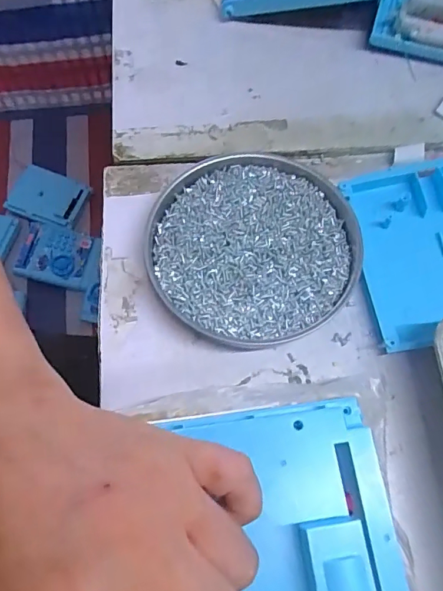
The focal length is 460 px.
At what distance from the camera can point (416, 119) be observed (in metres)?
0.357

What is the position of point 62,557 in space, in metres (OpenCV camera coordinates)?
(-0.047, 0.078, 0.137)

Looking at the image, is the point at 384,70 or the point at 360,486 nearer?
the point at 360,486

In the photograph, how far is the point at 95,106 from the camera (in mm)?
1185

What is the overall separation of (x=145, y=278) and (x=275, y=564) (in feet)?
0.604

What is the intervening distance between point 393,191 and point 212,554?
26.7 centimetres

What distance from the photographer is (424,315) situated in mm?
303

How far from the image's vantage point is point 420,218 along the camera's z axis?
32.4 centimetres

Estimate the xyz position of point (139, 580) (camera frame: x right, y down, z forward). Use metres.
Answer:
(-0.025, 0.088, 0.143)

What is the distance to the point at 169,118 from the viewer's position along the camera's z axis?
35.6cm

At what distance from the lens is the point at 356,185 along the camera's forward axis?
331mm

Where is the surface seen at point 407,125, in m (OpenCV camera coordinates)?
(0.143, -0.130, 0.355)

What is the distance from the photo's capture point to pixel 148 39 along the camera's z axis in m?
0.388

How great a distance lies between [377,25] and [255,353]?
0.285 meters

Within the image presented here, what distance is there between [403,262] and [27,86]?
112.3cm

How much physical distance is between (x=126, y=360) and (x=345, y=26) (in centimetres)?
33.6

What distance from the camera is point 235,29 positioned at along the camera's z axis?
39.9 centimetres

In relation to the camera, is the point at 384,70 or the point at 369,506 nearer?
the point at 369,506

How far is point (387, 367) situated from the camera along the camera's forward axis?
294mm

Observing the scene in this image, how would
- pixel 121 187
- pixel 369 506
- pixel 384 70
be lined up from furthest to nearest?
1. pixel 384 70
2. pixel 121 187
3. pixel 369 506

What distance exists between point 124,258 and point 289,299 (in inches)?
4.56

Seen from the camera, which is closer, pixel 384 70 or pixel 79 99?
pixel 384 70

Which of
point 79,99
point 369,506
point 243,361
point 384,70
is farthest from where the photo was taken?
point 79,99
